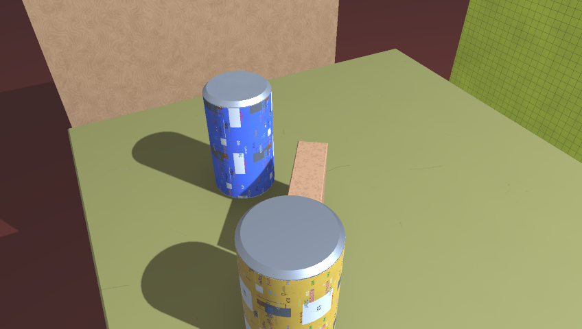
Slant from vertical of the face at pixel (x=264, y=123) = 0°
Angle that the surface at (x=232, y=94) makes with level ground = 0°
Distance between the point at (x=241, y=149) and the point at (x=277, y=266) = 17.8 centimeters
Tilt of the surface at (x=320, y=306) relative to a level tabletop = 90°
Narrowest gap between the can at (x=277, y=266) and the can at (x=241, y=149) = 10.9 centimeters
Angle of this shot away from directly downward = 50°
